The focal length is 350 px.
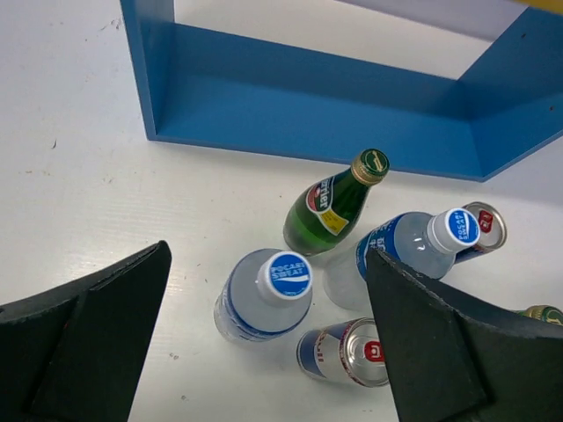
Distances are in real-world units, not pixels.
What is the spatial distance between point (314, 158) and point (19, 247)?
36.1 cm

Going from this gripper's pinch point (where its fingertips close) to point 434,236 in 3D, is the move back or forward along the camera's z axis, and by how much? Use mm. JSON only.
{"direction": "forward", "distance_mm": 100}

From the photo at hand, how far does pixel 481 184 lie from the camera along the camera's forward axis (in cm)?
54.5

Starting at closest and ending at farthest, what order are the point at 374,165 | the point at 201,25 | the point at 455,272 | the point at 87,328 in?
the point at 87,328, the point at 374,165, the point at 455,272, the point at 201,25

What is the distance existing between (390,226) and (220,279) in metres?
0.201

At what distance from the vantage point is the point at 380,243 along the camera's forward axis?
0.295 metres

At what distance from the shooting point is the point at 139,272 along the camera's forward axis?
0.120 m

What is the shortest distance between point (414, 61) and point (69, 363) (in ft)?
2.216

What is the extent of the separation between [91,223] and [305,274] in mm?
290

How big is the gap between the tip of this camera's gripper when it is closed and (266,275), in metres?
0.050

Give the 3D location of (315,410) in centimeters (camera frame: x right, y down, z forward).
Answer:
(3.8, 21.1, 36.6)

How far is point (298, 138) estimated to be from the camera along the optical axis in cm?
48.1

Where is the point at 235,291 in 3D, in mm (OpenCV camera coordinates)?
(-30, 52, 230)

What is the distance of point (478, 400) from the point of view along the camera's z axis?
0.067 metres

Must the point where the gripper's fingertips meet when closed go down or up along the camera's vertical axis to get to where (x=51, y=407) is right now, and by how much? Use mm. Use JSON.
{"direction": "down", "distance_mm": 26}

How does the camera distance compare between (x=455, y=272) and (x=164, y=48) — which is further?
(x=455, y=272)

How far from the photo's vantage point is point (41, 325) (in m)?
0.071

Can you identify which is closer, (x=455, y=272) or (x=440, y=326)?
(x=440, y=326)

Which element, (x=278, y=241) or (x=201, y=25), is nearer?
(x=278, y=241)

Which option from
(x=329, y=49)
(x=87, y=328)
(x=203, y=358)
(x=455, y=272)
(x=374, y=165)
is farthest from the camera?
(x=329, y=49)

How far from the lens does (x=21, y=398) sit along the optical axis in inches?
2.70

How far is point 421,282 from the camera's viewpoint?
0.102 meters

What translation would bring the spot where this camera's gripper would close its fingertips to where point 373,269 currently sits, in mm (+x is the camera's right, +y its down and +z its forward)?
(44, 5, -10)

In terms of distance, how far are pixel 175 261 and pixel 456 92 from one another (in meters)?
0.542

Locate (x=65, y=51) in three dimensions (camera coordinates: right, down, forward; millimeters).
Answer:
(-286, -215, 453)

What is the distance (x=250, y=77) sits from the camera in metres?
0.499

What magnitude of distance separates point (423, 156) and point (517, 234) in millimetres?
189
